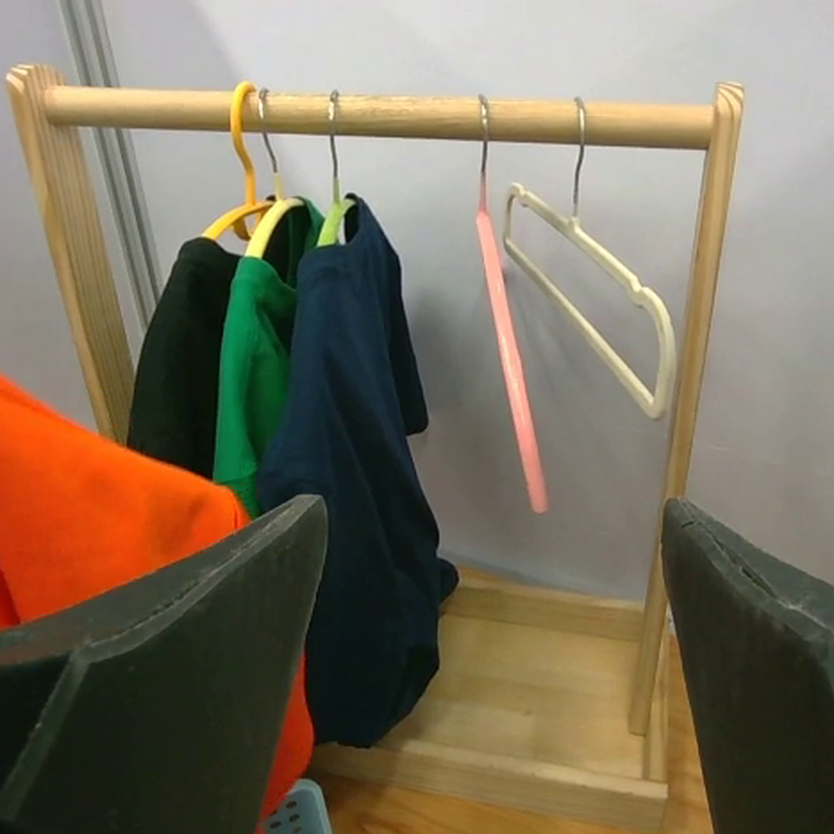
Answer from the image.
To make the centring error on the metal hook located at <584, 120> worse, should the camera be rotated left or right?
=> Left
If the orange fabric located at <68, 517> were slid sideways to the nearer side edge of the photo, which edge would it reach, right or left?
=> Left
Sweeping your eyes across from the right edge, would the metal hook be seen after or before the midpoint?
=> Before
